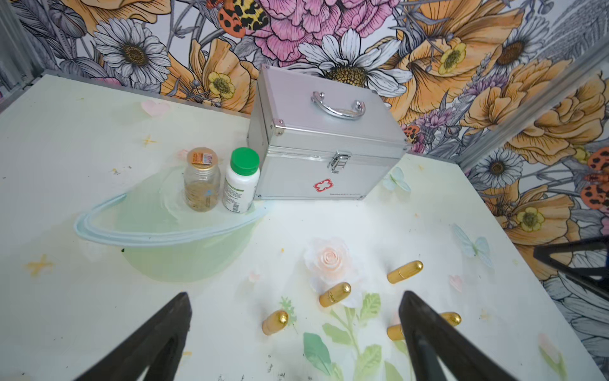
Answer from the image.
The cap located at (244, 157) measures 4 centimeters across.
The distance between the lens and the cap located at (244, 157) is 30 centimeters.
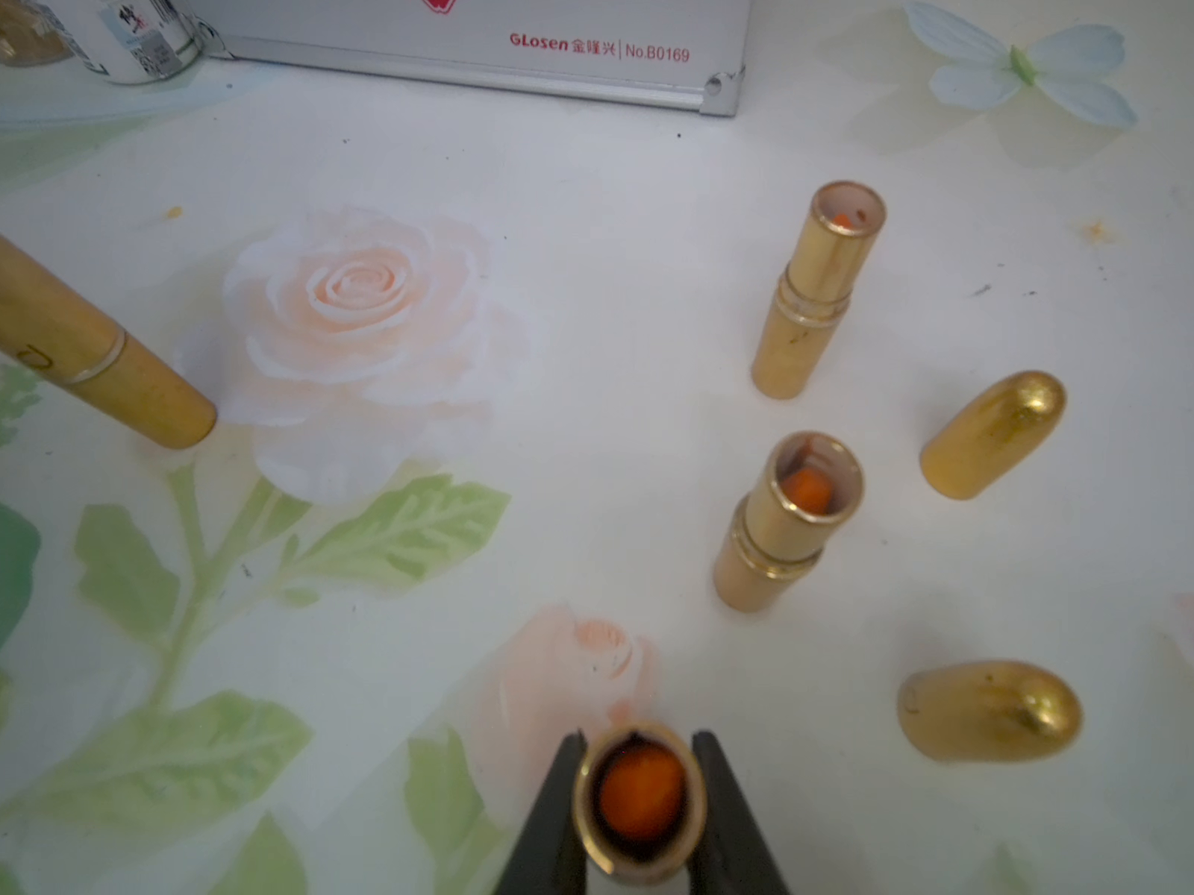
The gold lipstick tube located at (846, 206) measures 2 centimeters across.
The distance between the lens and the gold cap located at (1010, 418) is 12 centimeters.
